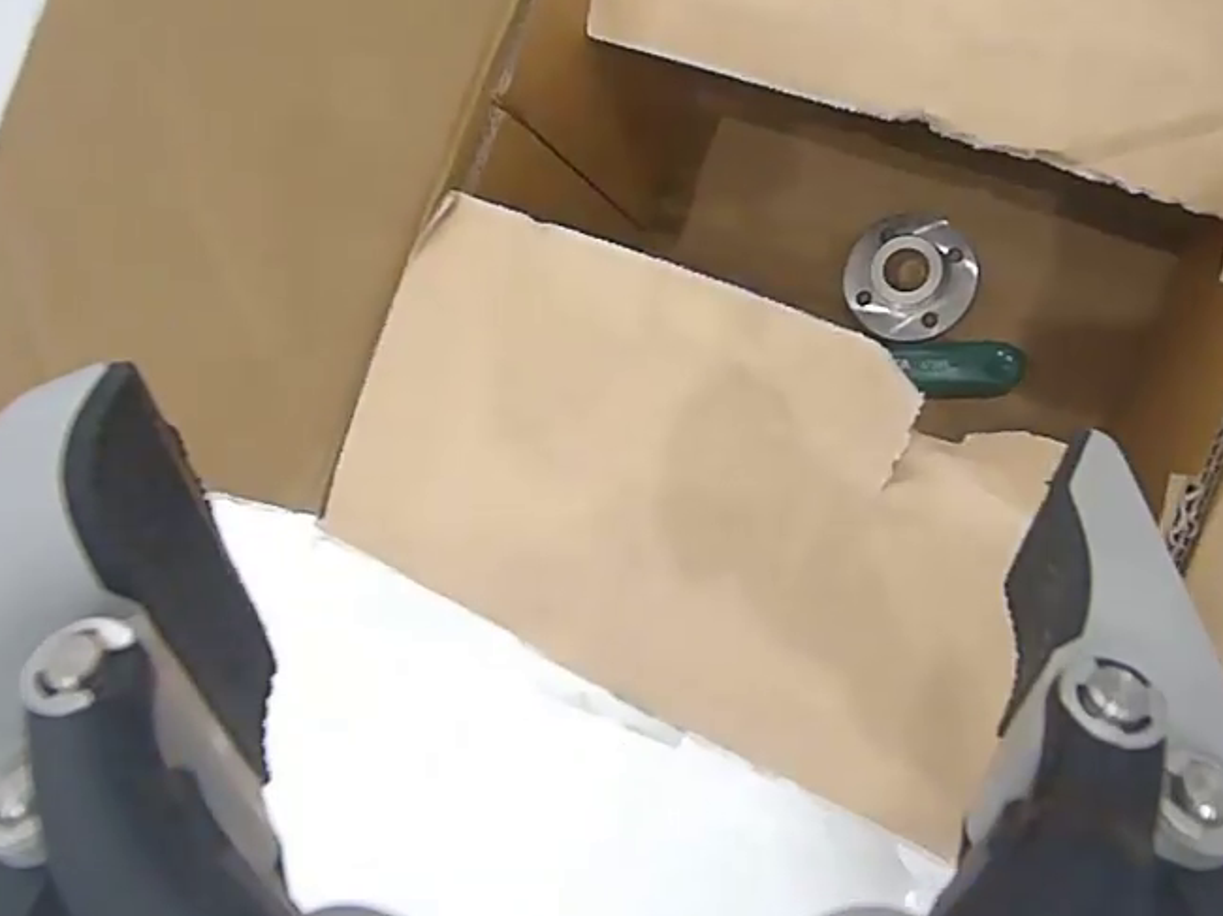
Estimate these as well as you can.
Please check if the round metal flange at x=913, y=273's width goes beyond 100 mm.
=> no
